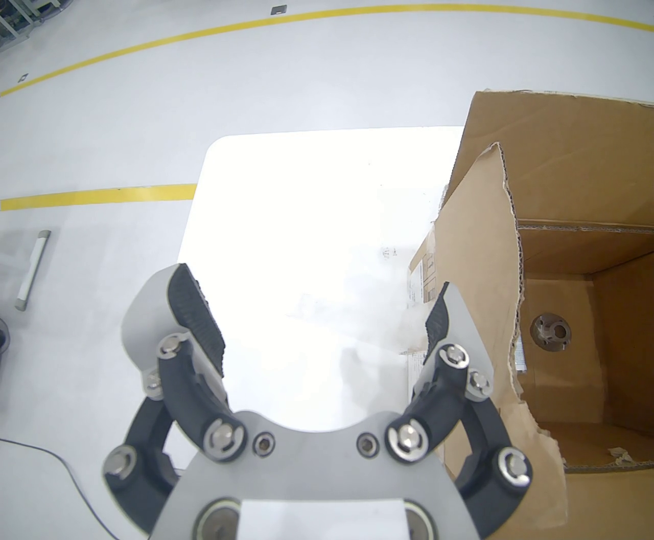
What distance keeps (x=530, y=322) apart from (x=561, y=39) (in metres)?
2.178

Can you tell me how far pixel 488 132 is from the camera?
0.195m

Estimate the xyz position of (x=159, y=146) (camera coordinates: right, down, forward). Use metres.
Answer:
(-0.951, -0.751, 1.408)

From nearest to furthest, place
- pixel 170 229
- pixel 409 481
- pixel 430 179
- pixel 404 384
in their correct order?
pixel 409 481 < pixel 404 384 < pixel 430 179 < pixel 170 229

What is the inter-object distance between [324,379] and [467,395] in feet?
1.086

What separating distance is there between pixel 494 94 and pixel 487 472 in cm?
23.6

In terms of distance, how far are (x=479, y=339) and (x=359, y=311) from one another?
1.039 feet

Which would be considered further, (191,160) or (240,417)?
(191,160)

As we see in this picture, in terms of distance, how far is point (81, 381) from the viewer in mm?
1063

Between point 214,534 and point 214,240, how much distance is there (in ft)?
1.589

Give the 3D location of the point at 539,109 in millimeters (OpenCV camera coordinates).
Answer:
(172, -127, 174)

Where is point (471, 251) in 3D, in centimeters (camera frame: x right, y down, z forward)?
(11.1, -1.5, 17.3)

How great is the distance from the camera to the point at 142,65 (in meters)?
1.686

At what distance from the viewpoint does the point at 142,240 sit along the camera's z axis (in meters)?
1.235

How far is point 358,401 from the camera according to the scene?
368 mm

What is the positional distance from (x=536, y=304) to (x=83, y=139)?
2.471m

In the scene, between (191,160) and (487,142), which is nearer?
(487,142)

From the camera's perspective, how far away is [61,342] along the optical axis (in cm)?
113.1

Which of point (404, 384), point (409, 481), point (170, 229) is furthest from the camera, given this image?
point (170, 229)

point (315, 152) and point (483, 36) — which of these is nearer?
point (315, 152)

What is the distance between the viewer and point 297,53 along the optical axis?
148.7cm

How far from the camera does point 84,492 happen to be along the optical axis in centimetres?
91.8

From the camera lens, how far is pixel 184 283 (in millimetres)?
100
